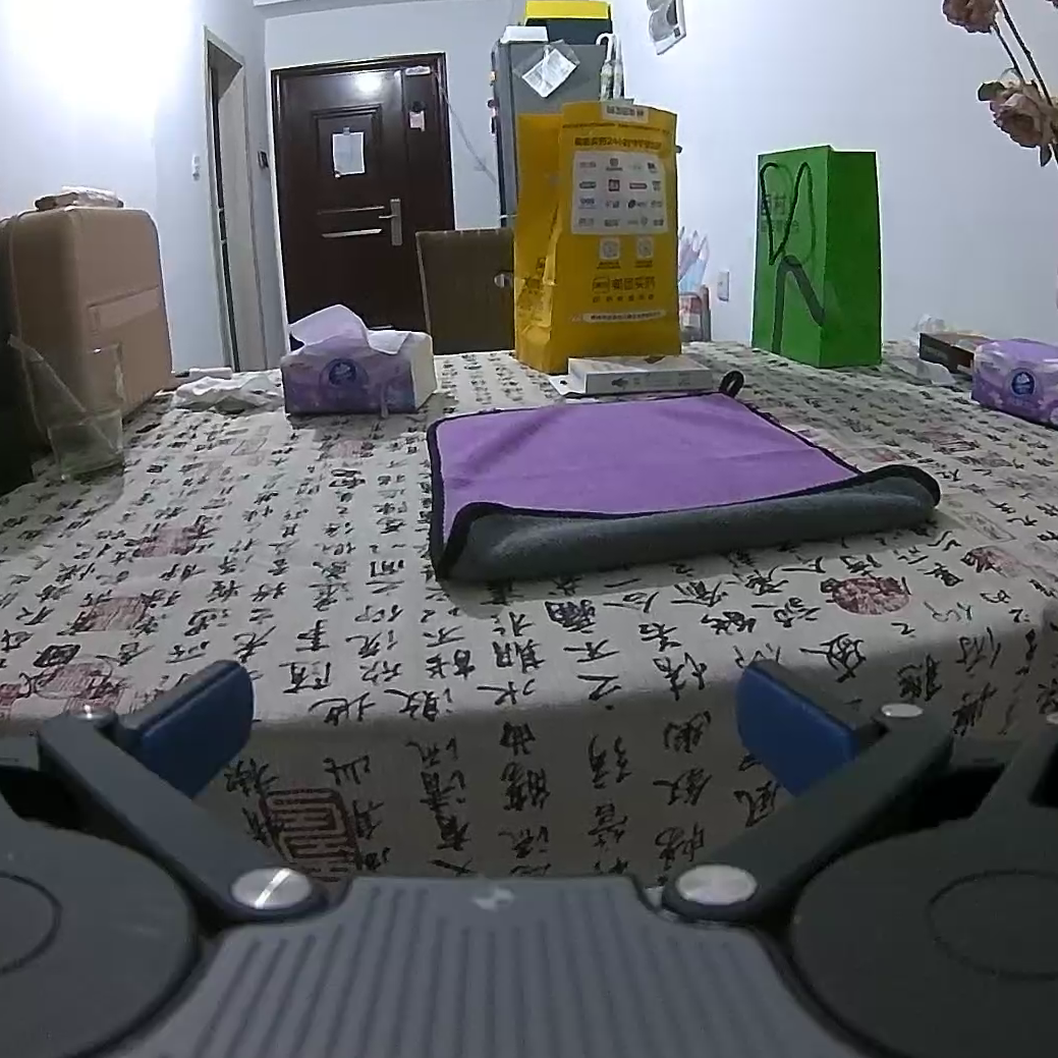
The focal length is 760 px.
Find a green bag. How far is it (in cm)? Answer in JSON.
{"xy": [815, 193], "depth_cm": 81.1}
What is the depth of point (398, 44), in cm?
442.3
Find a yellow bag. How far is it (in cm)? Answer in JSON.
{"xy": [594, 231], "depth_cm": 79.8}
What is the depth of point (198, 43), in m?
3.10
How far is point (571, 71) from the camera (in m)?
3.09
